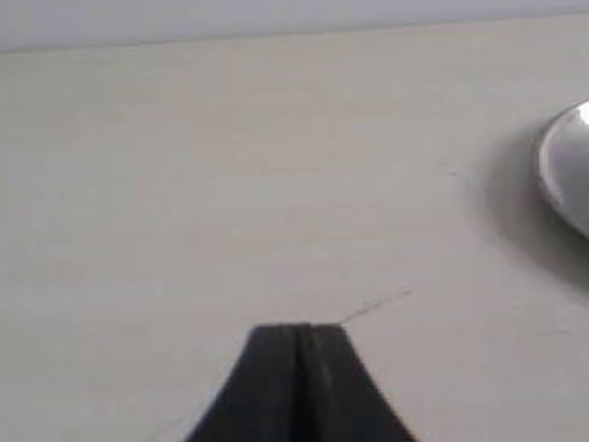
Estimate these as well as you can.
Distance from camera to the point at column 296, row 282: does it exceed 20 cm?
yes
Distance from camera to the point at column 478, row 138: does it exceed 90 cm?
no
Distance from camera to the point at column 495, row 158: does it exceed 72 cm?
no
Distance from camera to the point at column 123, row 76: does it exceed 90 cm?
no
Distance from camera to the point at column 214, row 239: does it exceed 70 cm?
no
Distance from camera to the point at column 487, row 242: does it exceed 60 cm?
no
